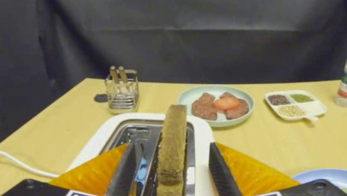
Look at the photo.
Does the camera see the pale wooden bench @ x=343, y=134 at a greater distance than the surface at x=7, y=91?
nope
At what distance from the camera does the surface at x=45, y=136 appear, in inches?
It's 16.7 in away.
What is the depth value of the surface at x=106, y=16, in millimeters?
About 747 mm.
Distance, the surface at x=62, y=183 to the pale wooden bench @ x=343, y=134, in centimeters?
Around 55.2 cm.
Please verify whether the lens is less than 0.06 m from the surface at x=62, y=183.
nope
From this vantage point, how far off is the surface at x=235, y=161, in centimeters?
Roughly 12.3 cm from the viewpoint.
